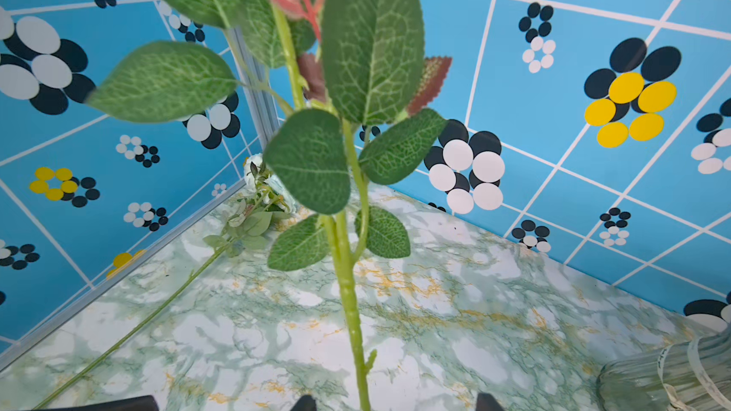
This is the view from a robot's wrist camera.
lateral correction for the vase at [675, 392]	Right
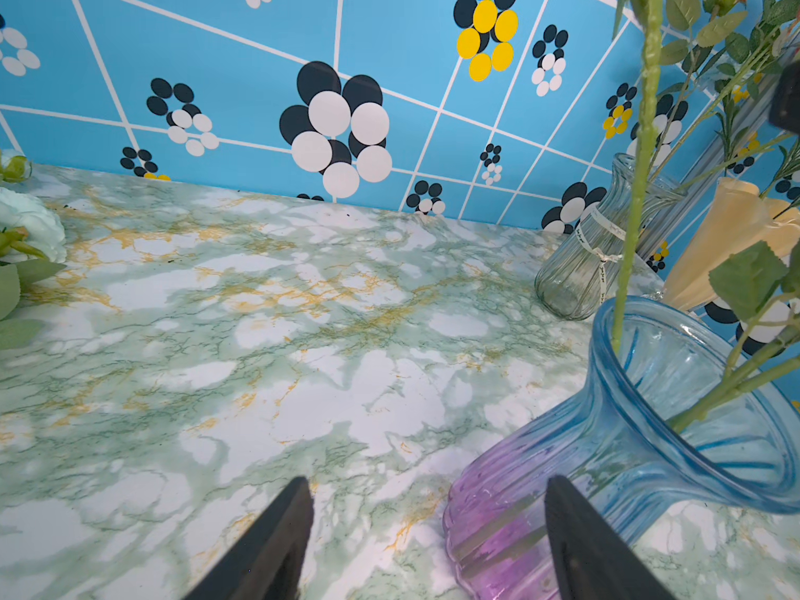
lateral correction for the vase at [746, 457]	Right
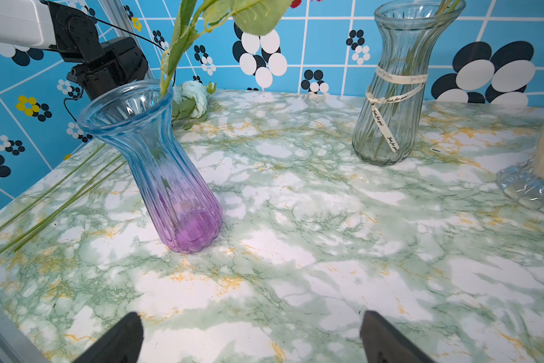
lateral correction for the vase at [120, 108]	Left
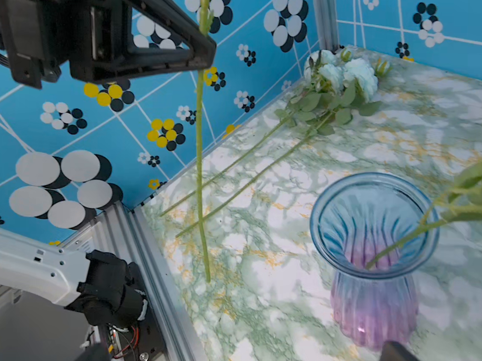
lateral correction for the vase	Right
